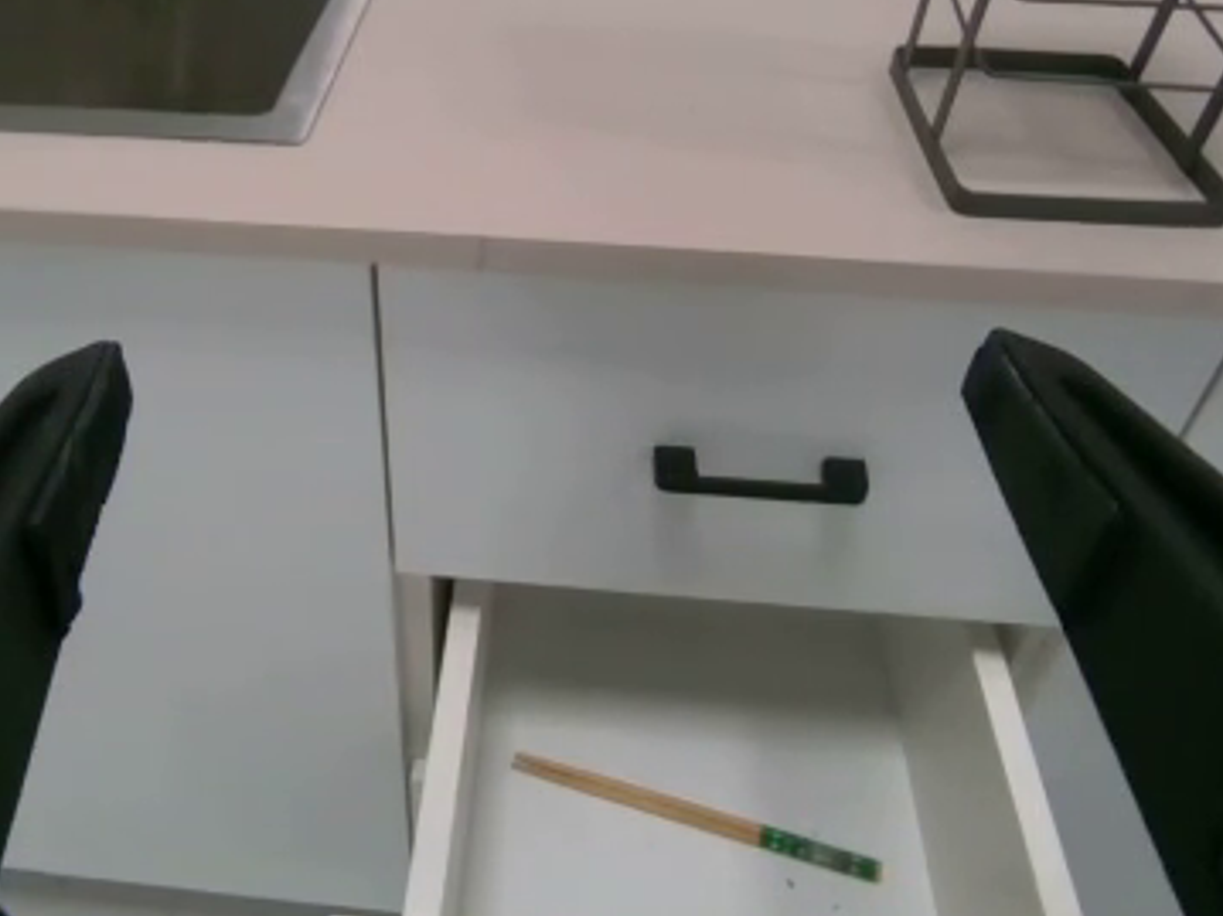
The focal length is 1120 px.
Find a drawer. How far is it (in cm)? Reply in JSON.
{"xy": [826, 720], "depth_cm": 74.4}
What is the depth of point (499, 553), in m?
0.596
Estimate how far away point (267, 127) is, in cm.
51.4
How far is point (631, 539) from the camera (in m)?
0.582
